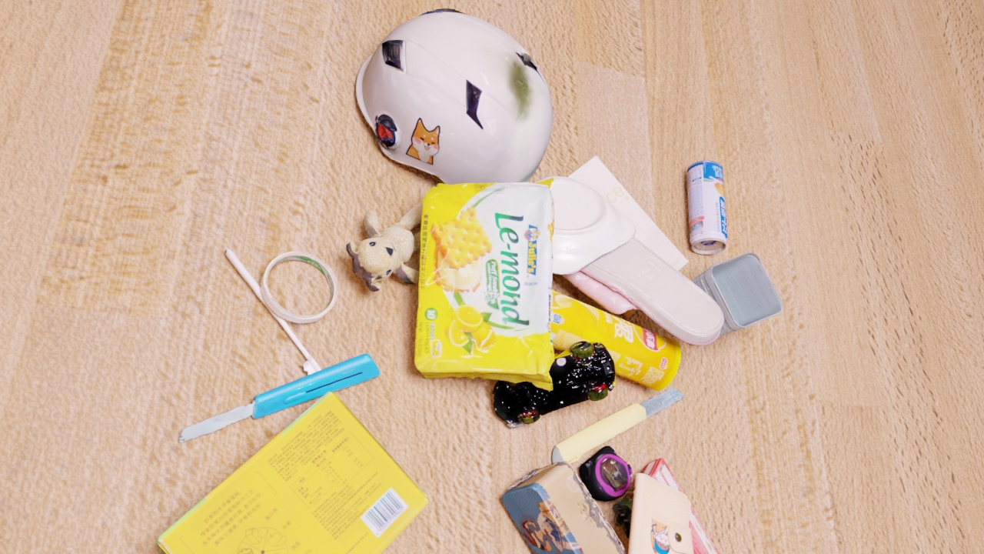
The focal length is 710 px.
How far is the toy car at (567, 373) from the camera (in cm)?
84.6
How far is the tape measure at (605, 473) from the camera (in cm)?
84.9
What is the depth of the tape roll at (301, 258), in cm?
80.5
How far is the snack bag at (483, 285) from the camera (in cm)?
82.0
